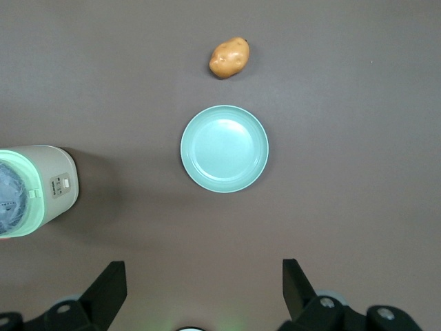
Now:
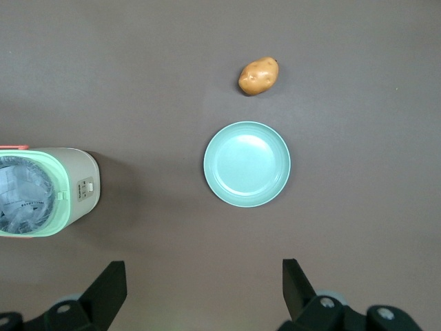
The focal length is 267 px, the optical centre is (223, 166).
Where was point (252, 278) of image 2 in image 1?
[239, 262]
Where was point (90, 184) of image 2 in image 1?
[66, 180]
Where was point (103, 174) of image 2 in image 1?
[80, 170]
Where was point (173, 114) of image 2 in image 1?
[146, 103]
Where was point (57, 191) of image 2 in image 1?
[28, 189]
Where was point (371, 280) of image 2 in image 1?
[357, 255]
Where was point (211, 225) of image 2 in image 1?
[194, 213]
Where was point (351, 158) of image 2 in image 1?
[330, 136]
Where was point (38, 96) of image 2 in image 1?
[4, 94]
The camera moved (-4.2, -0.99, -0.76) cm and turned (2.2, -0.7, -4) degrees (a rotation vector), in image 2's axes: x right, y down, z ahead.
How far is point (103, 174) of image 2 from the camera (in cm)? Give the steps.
Same point in image 1: (80, 170)
Lens distortion: small
With the camera's turn undone = (80, 170) rotated by (-2.2, 0.7, 4) degrees = (84, 170)
Shift in x = 84 - 103 = -19 px
Pixels from centre = 84 - 223 = -139 px
Depth = (focal length * move right - pixels from centre * move ahead) / shift = (267 * (-4.2) - (-139) * (-0.76)) / (-19) = (-1121.4 - 105.64) / (-19) = -1227.04 / (-19) = 64.6 cm
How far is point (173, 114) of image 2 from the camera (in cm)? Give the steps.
Same point in image 1: (146, 103)
Lens distortion: small
With the camera's turn undone = (146, 103) rotated by (-2.2, 0.7, 4) degrees = (154, 109)
Shift in x = 154 - 173 = -19 px
Pixels from centre = 154 - 223 = -69 px
Depth = (focal length * move right - pixels from centre * move ahead) / shift = (267 * (-4.2) - (-69) * (-0.76)) / (-19) = (-1121.4 - 52.44) / (-19) = -1173.84 / (-19) = 61.8 cm
